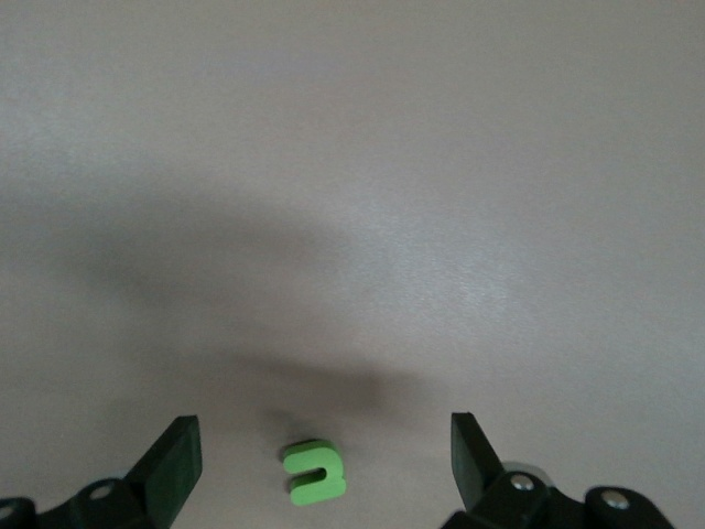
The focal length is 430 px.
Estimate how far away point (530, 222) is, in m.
0.192
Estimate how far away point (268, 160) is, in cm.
18.0
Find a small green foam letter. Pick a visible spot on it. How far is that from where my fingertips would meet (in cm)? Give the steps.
Where the fingertips would meet: pixel (326, 421), depth ≈ 16.4 cm
Small green foam letter: pixel (316, 457), depth ≈ 18.0 cm
Forward = object depth - fingertip depth = 18.0 - 16.4 = 1.6 cm
Right of the fingertips ≈ -0.5 cm
Down from the fingertips ≈ 2.1 cm
Total distance = sqrt(forward^2 + right^2 + down^2) = sqrt(1.6^2 + (-0.5)^2 + 2.1^2) = 2.7 cm
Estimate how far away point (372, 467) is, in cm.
19.0
